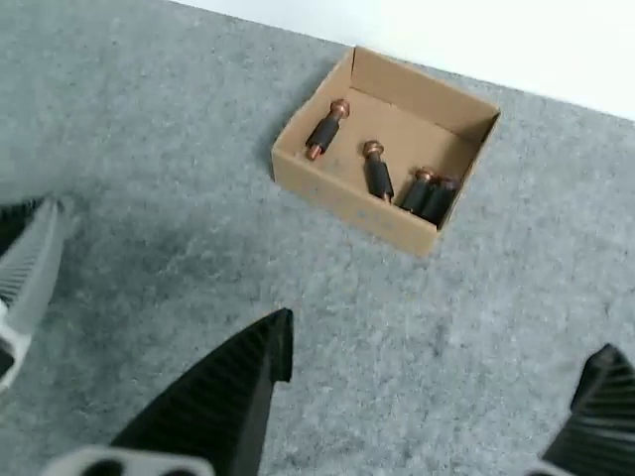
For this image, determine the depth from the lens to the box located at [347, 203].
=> 37.2 cm
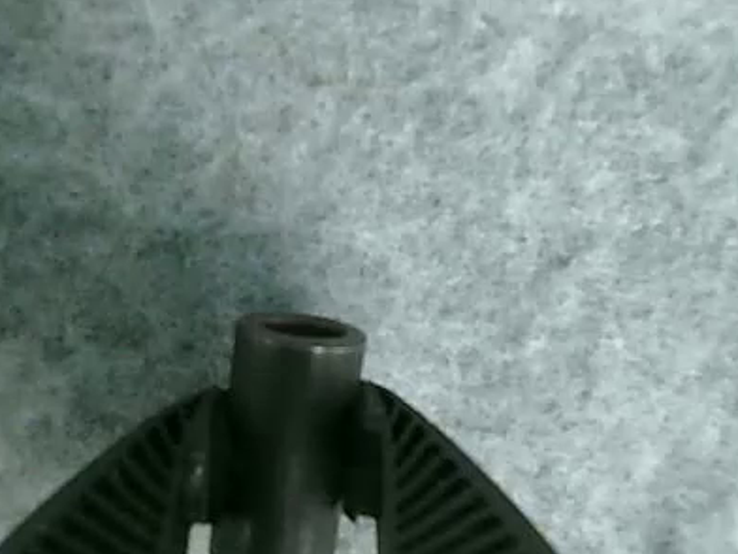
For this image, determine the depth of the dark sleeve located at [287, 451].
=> 11.7 cm
